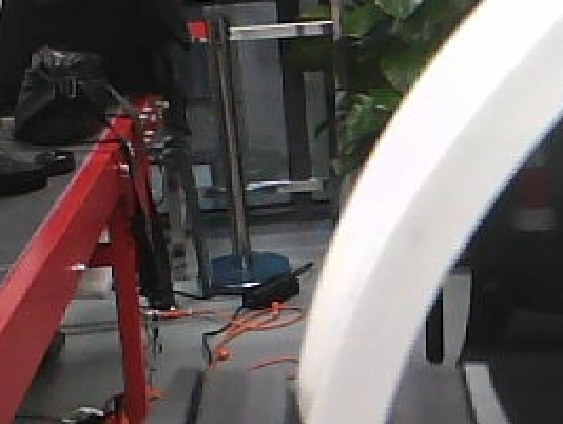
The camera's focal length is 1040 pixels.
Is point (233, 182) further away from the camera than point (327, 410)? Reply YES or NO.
YES
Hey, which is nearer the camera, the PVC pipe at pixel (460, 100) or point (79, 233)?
the PVC pipe at pixel (460, 100)
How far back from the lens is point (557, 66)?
8.0 cm
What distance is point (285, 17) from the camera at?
338.5 cm
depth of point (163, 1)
222.2 cm
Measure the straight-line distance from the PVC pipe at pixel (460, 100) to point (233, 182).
308.3 cm
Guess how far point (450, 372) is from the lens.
10.6 cm
